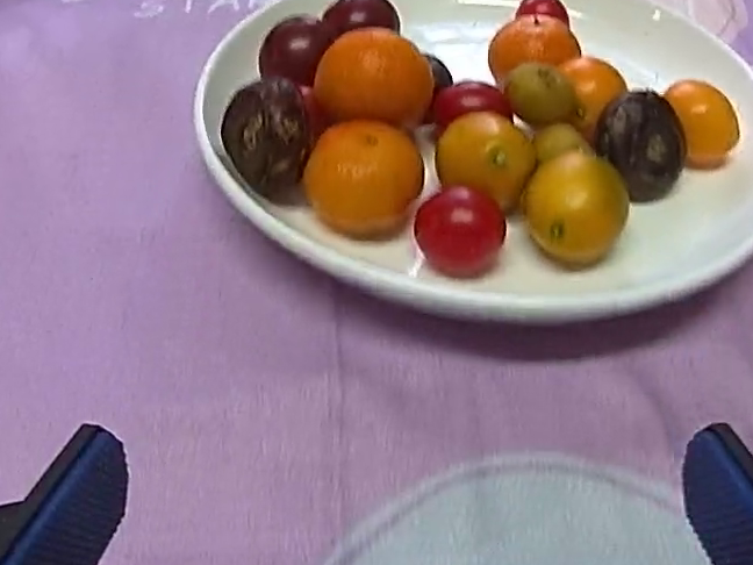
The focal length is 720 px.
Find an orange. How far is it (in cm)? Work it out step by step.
Pixel: (365, 173)
Edges: (336, 231), (389, 125)
Size in pixels = √((389 - 336)² + (231 - 125)²) = 119 px
Physical size ≈ 4.2 cm
Depth = focal length × physical size / size in pixels = 720 × 4.2 / 119 = 25.4 cm
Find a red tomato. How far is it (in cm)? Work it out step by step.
Pixel: (456, 226)
Edges: (425, 258), (498, 206)
Size in pixels = √((498 - 425)² + (258 - 206)²) = 90 px
Physical size ≈ 3.0 cm
Depth = focal length × physical size / size in pixels = 720 × 3.0 / 90 = 24.0 cm
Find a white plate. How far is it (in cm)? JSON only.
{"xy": [681, 242], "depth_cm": 26.4}
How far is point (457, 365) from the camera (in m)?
0.235
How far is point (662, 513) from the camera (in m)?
0.197
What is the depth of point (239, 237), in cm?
27.5
